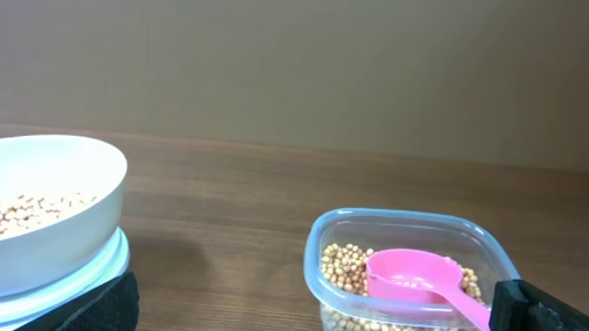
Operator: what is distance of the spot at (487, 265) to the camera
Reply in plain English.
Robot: The distance from the camera to the spot at (487, 265) is 12.1 in.
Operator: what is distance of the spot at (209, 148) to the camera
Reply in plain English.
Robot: The distance from the camera to the spot at (209, 148) is 24.2 in.
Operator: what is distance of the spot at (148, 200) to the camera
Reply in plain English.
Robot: The distance from the camera to the spot at (148, 200) is 18.5 in.
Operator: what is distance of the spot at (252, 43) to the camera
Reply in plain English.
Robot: The distance from the camera to the spot at (252, 43) is 22.3 in.
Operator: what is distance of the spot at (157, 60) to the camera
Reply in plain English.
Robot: The distance from the camera to the spot at (157, 60) is 23.3 in.
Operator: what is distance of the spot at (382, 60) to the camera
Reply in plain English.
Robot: The distance from the camera to the spot at (382, 60) is 22.2 in.
